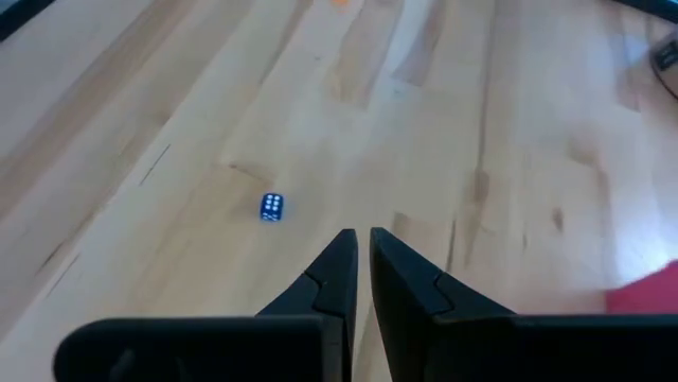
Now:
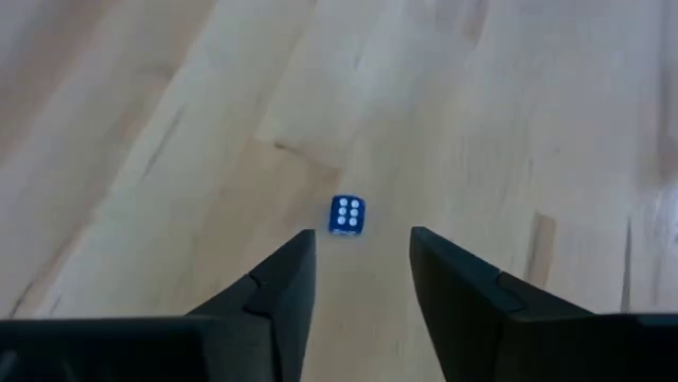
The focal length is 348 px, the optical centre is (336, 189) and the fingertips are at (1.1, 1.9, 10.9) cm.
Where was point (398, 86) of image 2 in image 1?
[313, 134]
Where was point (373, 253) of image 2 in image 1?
[289, 231]
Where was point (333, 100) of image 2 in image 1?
[270, 140]
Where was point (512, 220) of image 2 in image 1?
[379, 215]
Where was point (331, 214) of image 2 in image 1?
[261, 205]
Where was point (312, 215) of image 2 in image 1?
[251, 207]
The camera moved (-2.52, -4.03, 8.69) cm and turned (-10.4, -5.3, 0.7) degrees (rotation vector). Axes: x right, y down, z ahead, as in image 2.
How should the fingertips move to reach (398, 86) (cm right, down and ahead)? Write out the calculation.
Match in image 1: (313, 134)
Lens distortion: small
With the camera's turn undone = (313, 134) rotated by (10.4, 5.3, -0.7) degrees = (344, 67)
Shift in x = 344 - 398 = -54 px
Pixels from centre = 344 - 336 = 8 px
Depth = (focal length * move right - pixels from centre * move ahead) / shift = (348 * (-2.52) - 8 * 8.69) / (-54) = (-876.96 - 69.52) / (-54) = -946.48 / (-54) = 17.5 cm
Right of the camera = (x - centre x) * depth / focal length = (398 - 336) * 17.5 / 348 = 3.1 cm
Down from the camera = (y - centre y) * depth / focal length = (86 - 189) * 17.5 / 348 = -5.2 cm
From the fingertips = (right, down, depth) - fingertips = (3.1, -5.2, 17.5) - (1.1, 1.9, 10.9) = (2.0, -7.1, 6.6) cm
Between the fingers? no
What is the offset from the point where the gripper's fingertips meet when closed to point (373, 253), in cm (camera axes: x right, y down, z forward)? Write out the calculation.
Match in image 1: (289, 231)
Lens distortion: small
With the camera's turn undone = (289, 231) rotated by (10.4, 5.3, -0.7) degrees = (322, 168)
Shift in y = 168 - 253 = -85 px
Pixels from centre = 168 - 189 = -21 px
Depth = (focal length * move down - pixels from centre * move ahead) / shift = (348 * (-4.03) - (-21) * 8.69) / (-85) = (-1402.44 - (-182.49)) / (-85) = -1219.95 / (-85) = 14.4 cm
Right of the camera = (x - centre x) * depth / focal length = (373 - 336) * 14.4 / 348 = 1.5 cm
Down from the camera = (y - centre y) * depth / focal length = (253 - 189) * 14.4 / 348 = 2.6 cm
From the fingertips = (right, down, depth) - fingertips = (1.5, 2.6, 14.4) - (1.1, 1.9, 10.9) = (0.4, 0.7, 3.5) cm
Between the fingers? no
